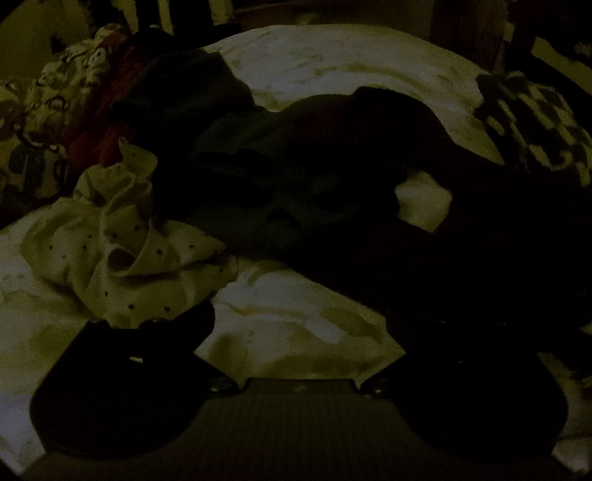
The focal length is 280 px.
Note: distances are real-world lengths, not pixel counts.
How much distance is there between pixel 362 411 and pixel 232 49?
37.03 inches

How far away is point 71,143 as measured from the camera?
0.963 feet

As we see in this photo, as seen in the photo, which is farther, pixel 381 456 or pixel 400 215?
pixel 400 215

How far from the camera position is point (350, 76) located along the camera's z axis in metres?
0.513

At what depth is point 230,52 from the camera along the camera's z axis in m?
0.689

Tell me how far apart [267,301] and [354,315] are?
6.9 centimetres

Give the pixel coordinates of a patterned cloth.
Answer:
(536, 122)

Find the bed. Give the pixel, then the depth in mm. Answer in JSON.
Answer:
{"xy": [296, 333], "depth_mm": 190}

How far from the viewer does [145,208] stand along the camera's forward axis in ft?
0.686

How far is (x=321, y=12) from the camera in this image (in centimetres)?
126.4

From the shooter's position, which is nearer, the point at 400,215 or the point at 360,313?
the point at 360,313

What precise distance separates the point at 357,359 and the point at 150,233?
0.608ft

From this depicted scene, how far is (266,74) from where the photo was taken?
58.8 centimetres

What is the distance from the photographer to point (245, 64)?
2.113 feet

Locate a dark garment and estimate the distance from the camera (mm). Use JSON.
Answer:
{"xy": [333, 177], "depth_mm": 270}

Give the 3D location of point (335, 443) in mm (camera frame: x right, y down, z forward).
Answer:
(8, 42, 47)

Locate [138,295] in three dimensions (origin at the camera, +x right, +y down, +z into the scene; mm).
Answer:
(-117, 37, 179)

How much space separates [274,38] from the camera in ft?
2.304

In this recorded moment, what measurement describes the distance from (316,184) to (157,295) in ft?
0.575

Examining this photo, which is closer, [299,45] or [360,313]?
[360,313]
